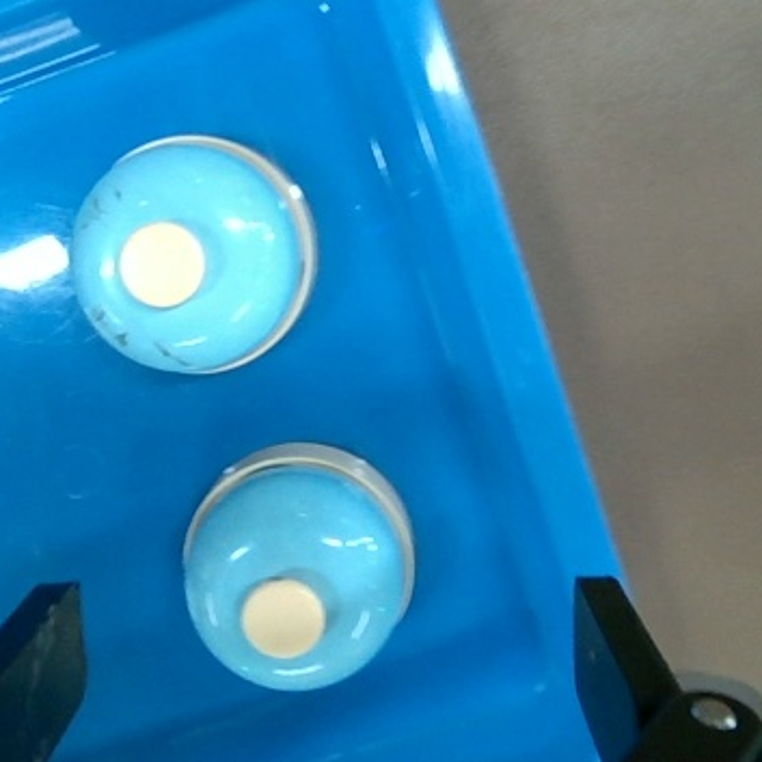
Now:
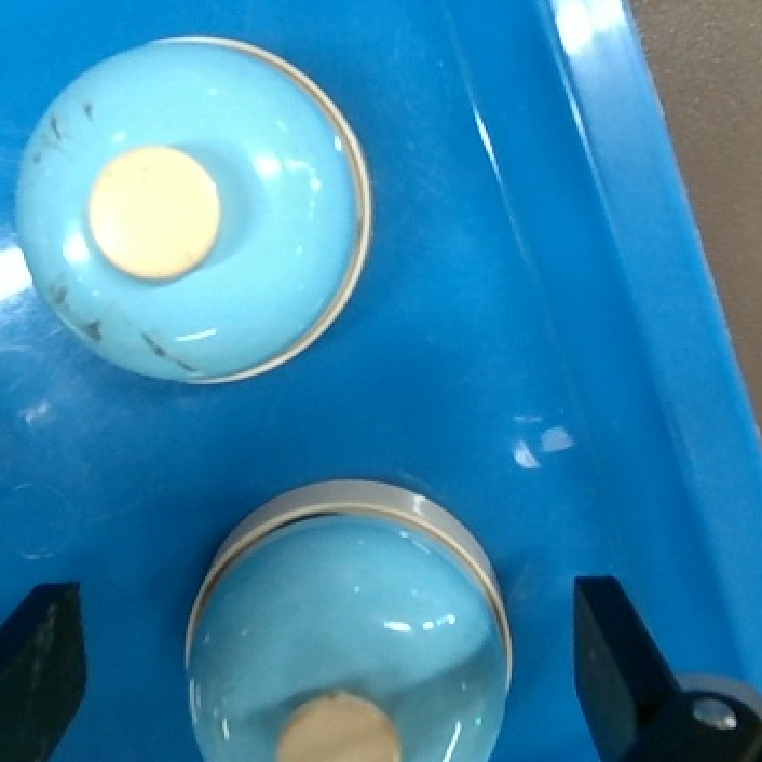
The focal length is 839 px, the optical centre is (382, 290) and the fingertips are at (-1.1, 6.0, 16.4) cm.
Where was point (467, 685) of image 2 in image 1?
[376, 584]
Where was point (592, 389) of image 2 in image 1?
[465, 382]
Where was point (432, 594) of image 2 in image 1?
[355, 521]
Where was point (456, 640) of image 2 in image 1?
[368, 551]
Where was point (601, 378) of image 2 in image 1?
[468, 372]
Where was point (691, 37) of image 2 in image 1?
[543, 128]
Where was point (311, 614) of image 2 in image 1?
[268, 529]
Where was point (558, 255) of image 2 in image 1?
[439, 280]
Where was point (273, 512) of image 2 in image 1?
[246, 464]
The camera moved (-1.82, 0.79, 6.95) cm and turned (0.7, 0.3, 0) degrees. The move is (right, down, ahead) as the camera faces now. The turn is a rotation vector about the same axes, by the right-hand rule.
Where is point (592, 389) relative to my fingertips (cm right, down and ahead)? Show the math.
Same point in image 1: (465, 382)
Lens distortion: small
Corrected for the turn = (465, 382) rotated by (-0.7, -0.3, 0) degrees = (461, 392)
Shift in x = 461 - 592 = -131 px
Pixels from centre = 461 - 382 = 79 px
Depth = (focal length · move right - pixels from centre · move ahead) / shift = (839 · (-1.82) - 79 · 6.95) / (-131) = (-1526.98 - 549.05) / (-131) = -2076.03 / (-131) = 15.8 cm
Right of the camera = (x - centre x) · depth / focal length = (592 - 382) · 15.8 / 839 = 4.0 cm
Down from the camera = (y - centre y) · depth / focal length = (389 - 290) · 15.8 / 839 = 1.9 cm
From the fingertips = (right, down, depth) - fingertips = (4.0, 1.9, 15.8) - (-1.1, 6.0, 16.4) = (5.1, -4.1, -0.6) cm
Between the fingers? no
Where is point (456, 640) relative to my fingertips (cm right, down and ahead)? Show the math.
Same point in image 1: (368, 551)
Lens distortion: small
Corrected for the turn = (368, 551) rotated by (-0.7, -0.3, 0) degrees = (364, 562)
Shift in x = 364 - 456 = -92 px
Pixels from centre = 364 - 382 = -18 px
Depth = (focal length · move right - pixels from centre · move ahead) / shift = (839 · (-1.82) - (-18) · 6.95) / (-92) = (-1526.98 - (-125.1)) / (-92) = -1401.88 / (-92) = 15.2 cm
Right of the camera = (x - centre x) · depth / focal length = (456 - 382) · 15.2 / 839 = 1.3 cm
Down from the camera = (y - centre y) · depth / focal length = (640 - 290) · 15.2 / 839 = 6.3 cm
From the fingertips = (right, down, depth) - fingertips = (1.3, 6.3, 15.2) - (-1.1, 6.0, 16.4) = (2.4, 0.3, -1.2) cm
Between the fingers? maybe
